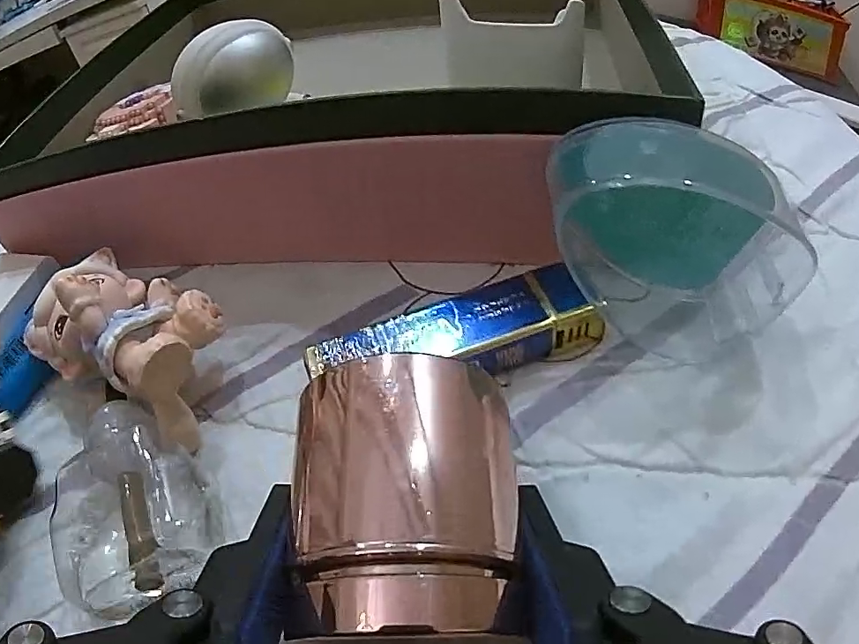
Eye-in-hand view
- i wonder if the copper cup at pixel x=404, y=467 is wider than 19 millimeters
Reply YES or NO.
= YES.
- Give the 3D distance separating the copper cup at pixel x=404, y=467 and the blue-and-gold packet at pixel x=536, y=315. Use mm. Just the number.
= 64
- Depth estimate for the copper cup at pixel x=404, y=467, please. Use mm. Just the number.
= 93
